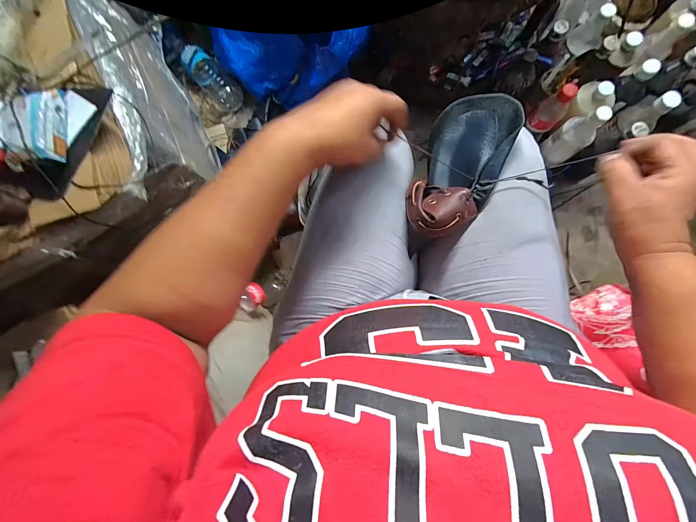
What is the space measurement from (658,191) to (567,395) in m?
0.242

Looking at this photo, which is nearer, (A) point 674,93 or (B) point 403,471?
(B) point 403,471

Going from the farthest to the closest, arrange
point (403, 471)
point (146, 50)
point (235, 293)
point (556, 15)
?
point (556, 15) > point (146, 50) > point (235, 293) > point (403, 471)

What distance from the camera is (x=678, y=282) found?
0.842ft

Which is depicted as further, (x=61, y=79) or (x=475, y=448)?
(x=61, y=79)

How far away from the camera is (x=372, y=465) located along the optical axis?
12.3 cm

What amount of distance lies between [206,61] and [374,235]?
816 mm

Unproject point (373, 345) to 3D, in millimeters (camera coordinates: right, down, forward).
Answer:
(18, 60, 213)

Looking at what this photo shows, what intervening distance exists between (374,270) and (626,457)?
0.239 m

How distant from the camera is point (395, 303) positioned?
250 mm

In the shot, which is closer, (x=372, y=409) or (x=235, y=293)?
(x=372, y=409)

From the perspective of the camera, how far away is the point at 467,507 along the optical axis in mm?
115

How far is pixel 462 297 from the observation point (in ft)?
1.082

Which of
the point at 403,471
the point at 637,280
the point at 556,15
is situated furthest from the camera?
the point at 556,15

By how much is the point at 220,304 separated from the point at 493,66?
79.7cm

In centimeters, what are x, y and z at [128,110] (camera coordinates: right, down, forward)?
(-29.8, -20.4, 41.1)

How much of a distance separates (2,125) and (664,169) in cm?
66.7

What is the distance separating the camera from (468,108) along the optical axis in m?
0.348

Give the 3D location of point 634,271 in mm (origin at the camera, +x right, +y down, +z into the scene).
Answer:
(270, 10, 284)

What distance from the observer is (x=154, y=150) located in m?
0.427

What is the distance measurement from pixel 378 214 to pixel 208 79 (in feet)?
2.541

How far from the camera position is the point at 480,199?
1.048ft

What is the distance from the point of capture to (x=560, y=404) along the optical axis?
0.139m
